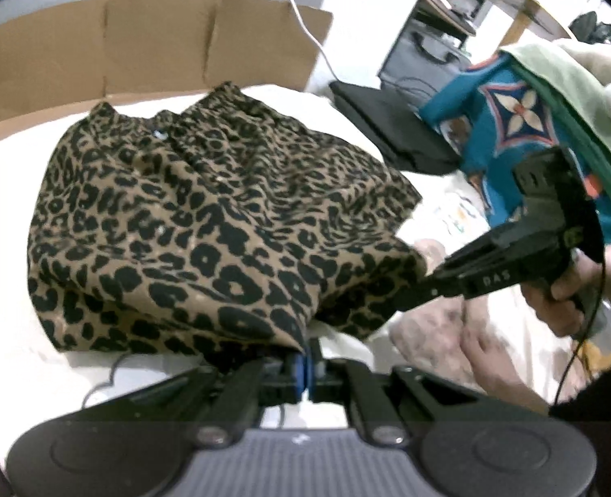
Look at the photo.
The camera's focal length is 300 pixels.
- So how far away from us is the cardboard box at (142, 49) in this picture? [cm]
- ~41 cm
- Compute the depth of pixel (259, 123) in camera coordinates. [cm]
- ~41 cm
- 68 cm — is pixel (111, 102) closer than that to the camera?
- Yes
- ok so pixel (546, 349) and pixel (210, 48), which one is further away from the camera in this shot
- Pixel (210, 48)
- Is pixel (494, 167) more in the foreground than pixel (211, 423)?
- No
